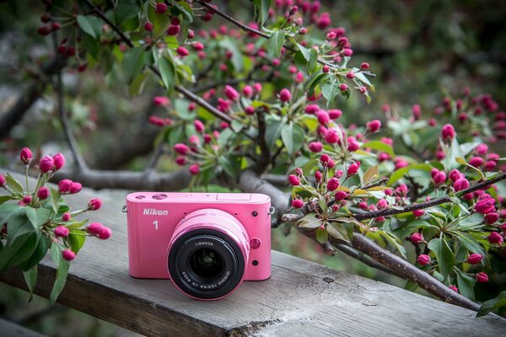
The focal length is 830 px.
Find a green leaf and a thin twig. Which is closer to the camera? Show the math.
Green leaf: at (59, 273), depth ≈ 55.9 cm
Thin twig: at (64, 116), depth ≈ 92.7 cm
Comparison: 55.9 < 92.7
Answer: green leaf
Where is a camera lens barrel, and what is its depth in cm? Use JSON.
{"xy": [208, 255], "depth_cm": 60.5}
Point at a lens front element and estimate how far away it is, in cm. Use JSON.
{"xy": [207, 263], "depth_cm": 60.3}
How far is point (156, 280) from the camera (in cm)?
61.3
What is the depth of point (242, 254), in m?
0.578
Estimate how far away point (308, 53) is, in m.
0.648
